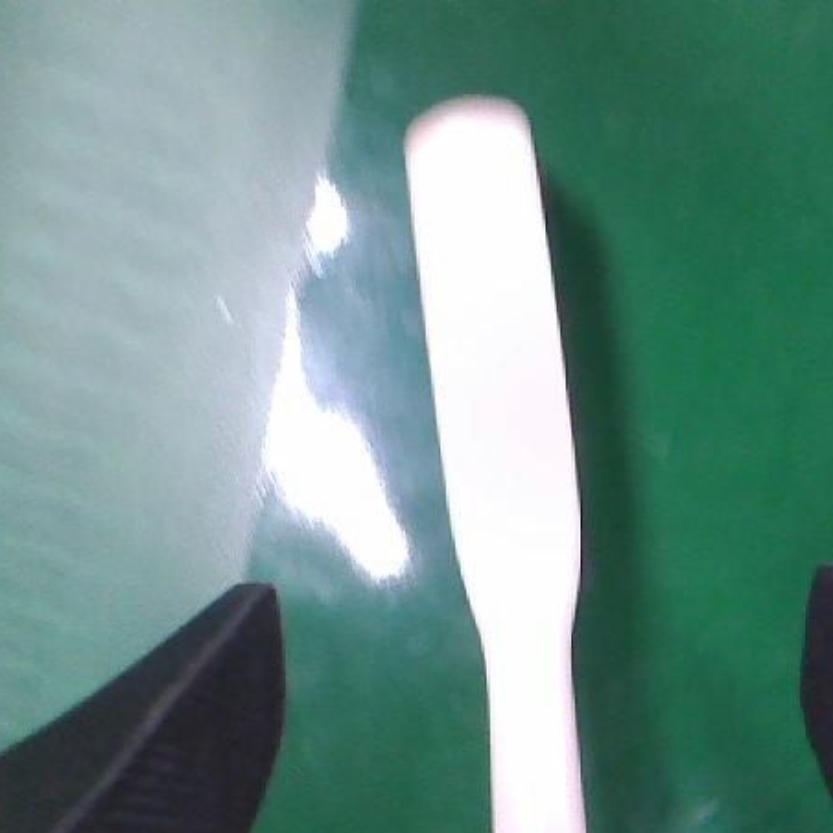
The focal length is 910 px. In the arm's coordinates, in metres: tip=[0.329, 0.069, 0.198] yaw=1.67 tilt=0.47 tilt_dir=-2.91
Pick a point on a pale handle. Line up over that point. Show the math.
Pale handle: pixel (539, 811)
Where the gripper would land: (558, 564)
Error right in the image ~ -0.004 m
Error up in the image ~ -0.063 m
Image right, in the arm's axes = (cos(yaw), sin(yaw)) = (cos(1.67), sin(1.67)) = (-0.099, 0.995)
Image up, in the arm's axes = (-sin(yaw), cos(yaw)) = (-0.995, -0.099)
Move = error right * image right + error up * image up = -0.004 * (-0.099, 0.995) + (-0.063) * (-0.995, -0.099) = (0.063, 0.002) m
Target = tip + move = (0.329, 0.069) + (0.063, 0.002) = (0.392, 0.071) m
Length of the move = sqrt(0.063**2 + 0.002**2) = 0.063 m
Lined up already (within 0.02 m)? 0.063 >= 0.02, so no
